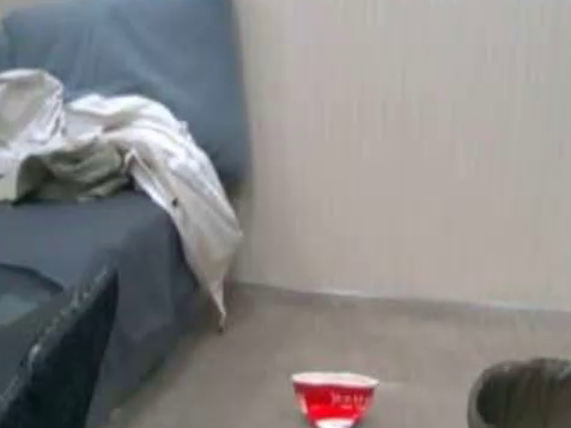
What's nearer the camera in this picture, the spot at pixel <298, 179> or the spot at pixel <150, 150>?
The spot at pixel <150, 150>.
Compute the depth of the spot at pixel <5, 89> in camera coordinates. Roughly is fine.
142 cm.
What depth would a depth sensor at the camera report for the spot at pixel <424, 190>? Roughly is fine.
159 cm.
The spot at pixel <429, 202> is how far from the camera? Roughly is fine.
159 cm.
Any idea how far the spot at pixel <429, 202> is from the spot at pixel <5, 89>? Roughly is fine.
108 cm.
